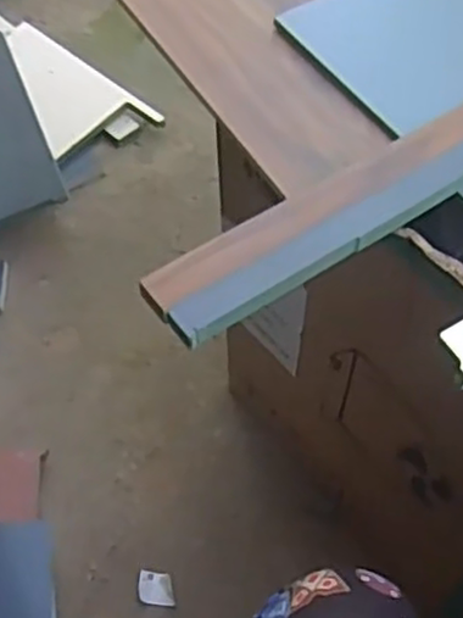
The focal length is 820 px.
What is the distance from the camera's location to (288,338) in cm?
94.0

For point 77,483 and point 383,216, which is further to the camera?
point 77,483

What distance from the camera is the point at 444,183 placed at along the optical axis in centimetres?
61.1

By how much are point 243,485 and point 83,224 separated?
1.815ft

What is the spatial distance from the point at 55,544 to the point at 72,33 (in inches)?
42.88

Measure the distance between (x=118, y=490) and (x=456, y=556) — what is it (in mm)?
483

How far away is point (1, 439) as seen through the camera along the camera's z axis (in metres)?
1.17

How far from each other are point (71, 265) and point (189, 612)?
609mm

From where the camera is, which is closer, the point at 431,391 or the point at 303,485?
the point at 431,391

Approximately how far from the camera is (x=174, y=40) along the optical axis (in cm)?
72.2

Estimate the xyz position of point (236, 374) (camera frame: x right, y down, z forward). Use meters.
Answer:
(0.008, 0.095, 1.166)

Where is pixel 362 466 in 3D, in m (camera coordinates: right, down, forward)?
(0.156, 0.187, 0.953)

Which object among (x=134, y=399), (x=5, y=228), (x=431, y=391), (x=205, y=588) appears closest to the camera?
(x=431, y=391)

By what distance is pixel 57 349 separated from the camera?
125.4cm

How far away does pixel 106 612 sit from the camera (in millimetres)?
1017

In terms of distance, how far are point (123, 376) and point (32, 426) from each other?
15.1 centimetres

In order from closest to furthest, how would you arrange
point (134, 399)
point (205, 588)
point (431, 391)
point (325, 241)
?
point (325, 241), point (431, 391), point (205, 588), point (134, 399)

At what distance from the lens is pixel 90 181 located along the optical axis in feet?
4.80

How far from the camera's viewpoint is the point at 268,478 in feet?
3.67

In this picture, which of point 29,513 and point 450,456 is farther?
point 29,513

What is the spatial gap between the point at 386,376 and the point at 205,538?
40.8 cm

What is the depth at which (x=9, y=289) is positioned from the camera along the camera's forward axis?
4.326 feet

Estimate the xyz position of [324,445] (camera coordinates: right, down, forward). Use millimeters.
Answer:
(117, 171, 1009)
